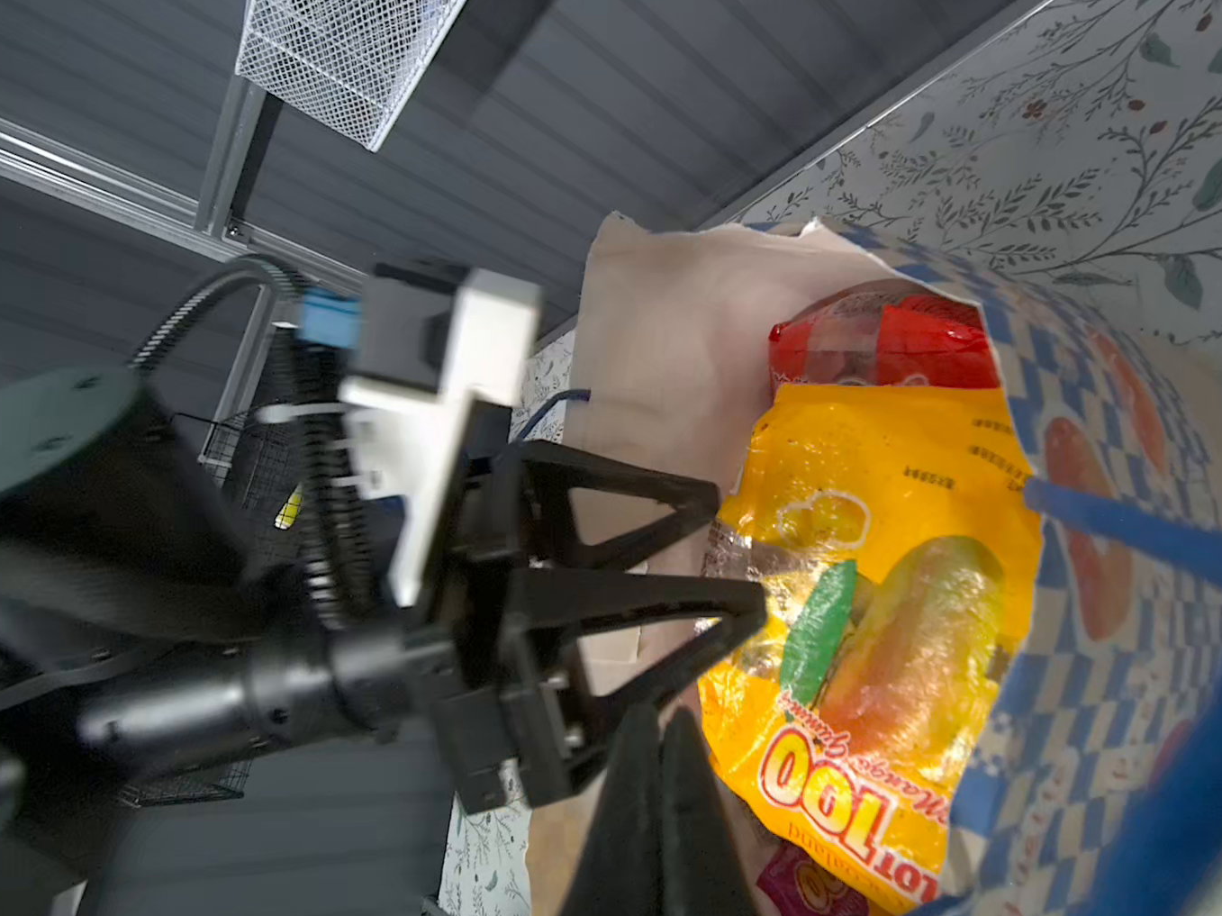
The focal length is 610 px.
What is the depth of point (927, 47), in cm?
55.0
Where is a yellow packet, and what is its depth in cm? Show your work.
Position in the image: (876, 519)
Endpoints: (782, 836), (936, 388)
Size in pixels = sqrt((936 - 782)^2 + (836 - 388)^2) = 474 px
True size: about 16.4 cm
Depth = focal length * true size / size in pixels = 610 * 16.4 / 474 = 21.1 cm
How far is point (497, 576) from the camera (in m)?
0.189
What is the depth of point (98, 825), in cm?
18.1
